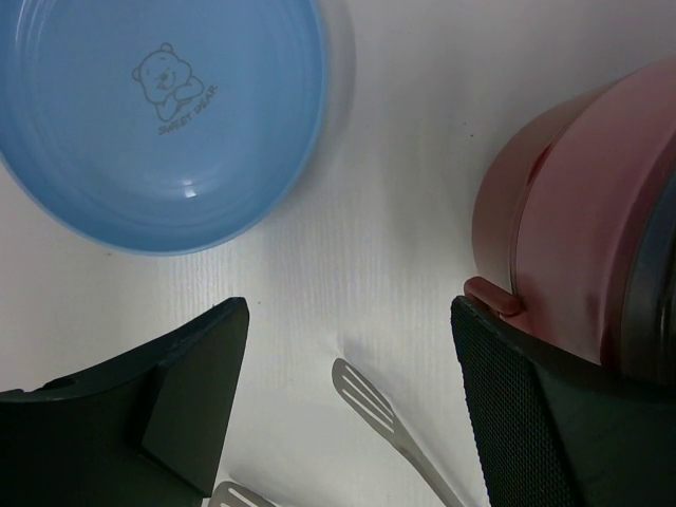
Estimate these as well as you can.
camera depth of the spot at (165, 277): 10.6 in.
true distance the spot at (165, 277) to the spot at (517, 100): 9.5 in.
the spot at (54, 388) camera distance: 2.8 in.
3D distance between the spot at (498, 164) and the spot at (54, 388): 8.4 in.
